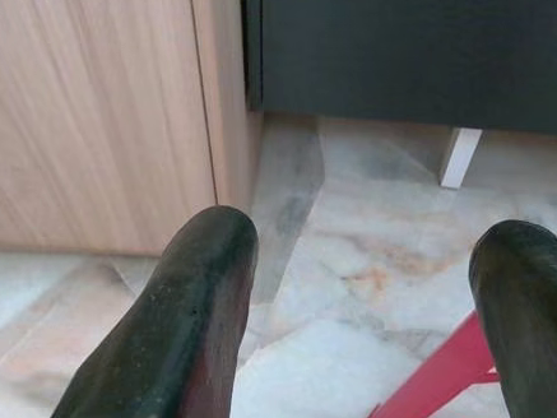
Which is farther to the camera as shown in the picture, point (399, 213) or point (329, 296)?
point (399, 213)

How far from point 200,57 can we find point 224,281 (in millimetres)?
454

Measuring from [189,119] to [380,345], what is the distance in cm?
42.7

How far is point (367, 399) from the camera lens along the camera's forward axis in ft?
2.268

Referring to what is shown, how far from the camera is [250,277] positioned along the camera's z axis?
10.4cm

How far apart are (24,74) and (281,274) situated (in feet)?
1.488

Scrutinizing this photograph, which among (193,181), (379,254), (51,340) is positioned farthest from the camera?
(379,254)

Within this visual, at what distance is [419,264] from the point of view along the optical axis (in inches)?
33.12

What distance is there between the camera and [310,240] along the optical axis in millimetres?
874

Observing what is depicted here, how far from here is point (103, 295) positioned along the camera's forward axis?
31.48 inches

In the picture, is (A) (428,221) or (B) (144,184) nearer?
(B) (144,184)

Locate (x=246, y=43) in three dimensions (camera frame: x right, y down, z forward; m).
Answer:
(-0.040, -0.211, 0.673)

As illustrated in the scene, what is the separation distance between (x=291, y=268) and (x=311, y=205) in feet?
0.461

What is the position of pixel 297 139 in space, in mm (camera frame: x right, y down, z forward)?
(39, -138, 1044)

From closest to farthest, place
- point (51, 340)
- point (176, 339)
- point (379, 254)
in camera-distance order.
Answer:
point (176, 339) < point (51, 340) < point (379, 254)

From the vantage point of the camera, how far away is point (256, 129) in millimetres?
899

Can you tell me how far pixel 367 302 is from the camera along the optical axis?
79.3 centimetres

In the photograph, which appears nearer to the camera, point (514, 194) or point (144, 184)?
point (144, 184)

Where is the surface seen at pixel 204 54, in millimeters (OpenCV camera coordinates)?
(-69, -145, 499)

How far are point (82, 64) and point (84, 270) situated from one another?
1.324 ft

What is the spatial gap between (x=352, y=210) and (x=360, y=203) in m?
0.025

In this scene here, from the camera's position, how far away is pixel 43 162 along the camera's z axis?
2.054 ft

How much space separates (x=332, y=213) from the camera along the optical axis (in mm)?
914
